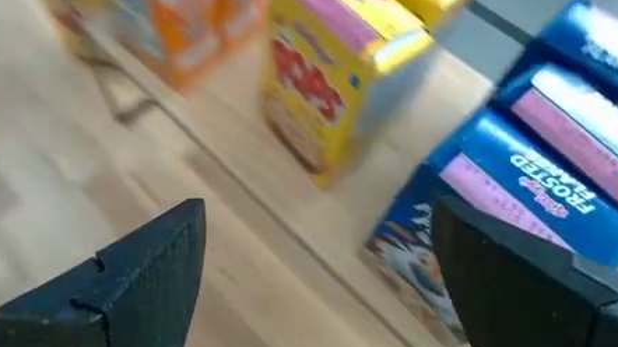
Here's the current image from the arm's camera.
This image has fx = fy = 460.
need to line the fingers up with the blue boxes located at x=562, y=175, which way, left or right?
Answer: right
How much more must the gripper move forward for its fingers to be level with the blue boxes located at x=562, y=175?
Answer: 62 millimetres
